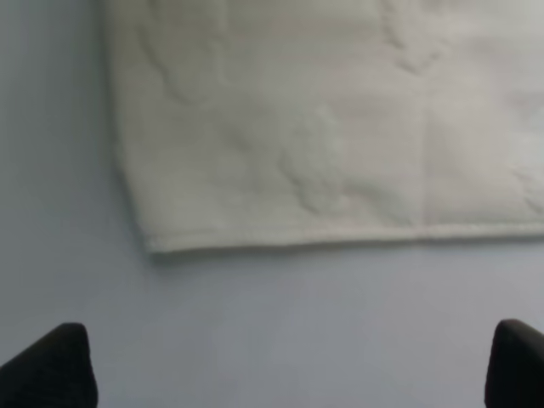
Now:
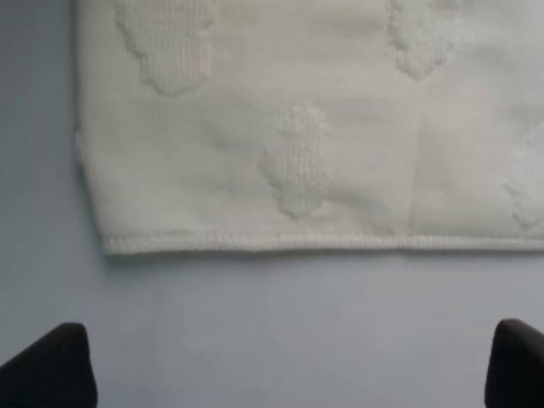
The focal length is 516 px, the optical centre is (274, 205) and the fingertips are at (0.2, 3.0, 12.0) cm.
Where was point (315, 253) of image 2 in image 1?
[338, 245]
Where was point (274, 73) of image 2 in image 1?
[283, 78]
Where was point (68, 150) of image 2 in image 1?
[108, 158]
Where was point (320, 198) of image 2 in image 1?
[337, 193]
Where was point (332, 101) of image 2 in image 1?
[339, 100]
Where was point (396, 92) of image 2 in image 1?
[397, 87]
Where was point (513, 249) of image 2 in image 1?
[529, 234]
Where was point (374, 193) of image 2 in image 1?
[387, 185]
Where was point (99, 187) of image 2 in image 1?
[137, 190]
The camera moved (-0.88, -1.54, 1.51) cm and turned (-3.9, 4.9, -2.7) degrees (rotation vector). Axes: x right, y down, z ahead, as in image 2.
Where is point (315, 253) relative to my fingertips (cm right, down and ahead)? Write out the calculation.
Same point in image 1: (338, 245)
Lens distortion: small
Corrected for the turn = (338, 245) rotated by (3.9, -4.9, 2.7) degrees = (292, 212)
Parallax in y = 212 - 253 = -41 px
Pixels from centre = 212 - 205 = 7 px
Depth = (focal length * move down - pixels from centre * move ahead) / parallax = (516 * (-1.54) - 7 * 1.51) / (-41) = (-794.64 - 10.57) / (-41) = -805.21 / (-41) = 19.6 cm
Right of the camera = (x - centre x) * depth / focal length = (315 - 274) * 19.6 / 516 = 1.6 cm
Down from the camera = (y - centre y) * depth / focal length = (253 - 205) * 19.6 / 516 = 1.8 cm
Offset = (right, down, depth) - fingertips = (1.6, 1.8, 19.6) - (0.2, 3.0, 12.0) = (1.4, -1.2, 7.6) cm
Would closing now pinch that exact spot? no
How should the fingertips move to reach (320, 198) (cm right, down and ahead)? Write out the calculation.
Same point in image 1: (337, 193)
Lens distortion: small
Corrected for the turn = (337, 193) rotated by (3.9, -4.9, 2.7) degrees = (294, 160)
Parallax in y = 160 - 198 = -38 px
Pixels from centre = 160 - 205 = -45 px
Depth = (focal length * move down - pixels from centre * move ahead) / parallax = (516 * (-1.54) - (-45) * 1.51) / (-38) = (-794.64 - (-67.95)) / (-38) = -726.69 / (-38) = 19.1 cm
Right of the camera = (x - centre x) * depth / focal length = (320 - 274) * 19.1 / 516 = 1.7 cm
Down from the camera = (y - centre y) * depth / focal length = (198 - 205) * 19.1 / 516 = -0.3 cm
Offset = (right, down, depth) - fingertips = (1.7, -0.3, 19.1) - (0.2, 3.0, 12.0) = (1.5, -3.3, 7.1) cm
Would closing now pinch that exact spot? no
